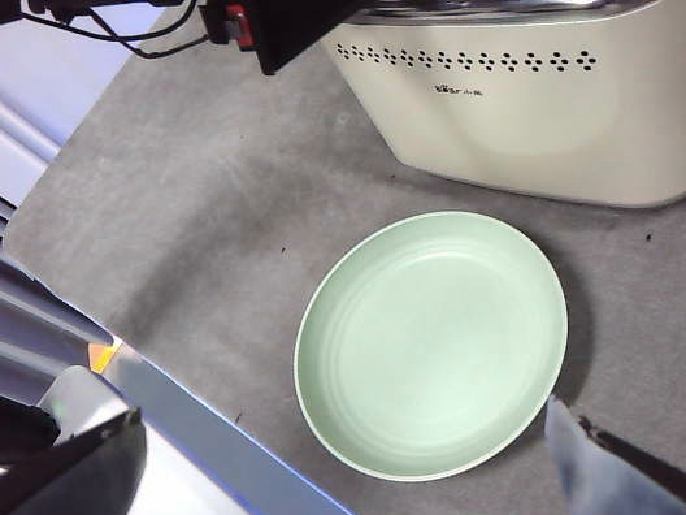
Does this frame include the plate?
Yes

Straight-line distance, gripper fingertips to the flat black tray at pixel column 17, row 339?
Can't see any flat black tray

